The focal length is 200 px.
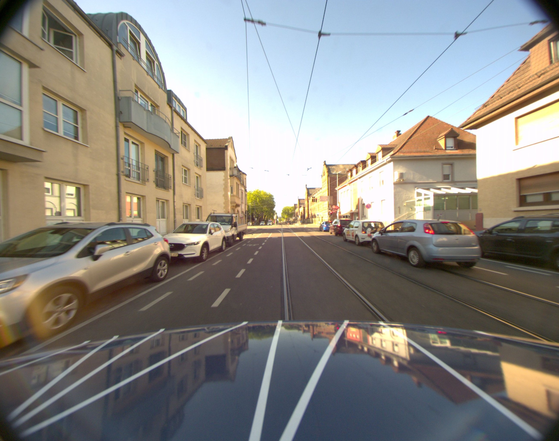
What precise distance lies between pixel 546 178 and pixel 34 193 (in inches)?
736

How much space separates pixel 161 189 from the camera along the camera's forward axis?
465 inches

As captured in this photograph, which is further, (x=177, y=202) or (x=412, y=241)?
(x=177, y=202)

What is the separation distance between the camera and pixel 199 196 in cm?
1665

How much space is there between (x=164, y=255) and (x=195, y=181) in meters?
12.6

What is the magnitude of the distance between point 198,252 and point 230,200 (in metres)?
19.3

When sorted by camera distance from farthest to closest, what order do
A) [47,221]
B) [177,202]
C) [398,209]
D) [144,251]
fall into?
[398,209] > [177,202] > [47,221] > [144,251]

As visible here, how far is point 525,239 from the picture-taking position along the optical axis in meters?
6.16

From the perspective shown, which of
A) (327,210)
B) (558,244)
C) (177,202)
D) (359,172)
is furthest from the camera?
(327,210)

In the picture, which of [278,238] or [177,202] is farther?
[278,238]

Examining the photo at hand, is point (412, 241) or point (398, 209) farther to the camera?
point (398, 209)

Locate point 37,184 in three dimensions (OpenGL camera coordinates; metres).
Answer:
(-7.00, 1.11, -5.66)

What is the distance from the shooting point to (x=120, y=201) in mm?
8564

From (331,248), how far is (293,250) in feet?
6.95

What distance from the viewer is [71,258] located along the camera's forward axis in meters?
3.25

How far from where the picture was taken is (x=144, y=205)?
10090 millimetres

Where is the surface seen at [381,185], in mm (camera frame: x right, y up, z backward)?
(11508, 4197, -22375)

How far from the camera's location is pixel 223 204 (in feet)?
83.3

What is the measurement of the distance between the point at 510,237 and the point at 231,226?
1272 cm

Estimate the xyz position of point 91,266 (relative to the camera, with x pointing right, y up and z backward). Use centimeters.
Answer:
(-328, -75, -341)

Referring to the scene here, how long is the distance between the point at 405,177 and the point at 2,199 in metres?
24.2

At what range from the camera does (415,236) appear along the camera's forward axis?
6028 mm

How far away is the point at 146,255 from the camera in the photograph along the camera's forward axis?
195 inches
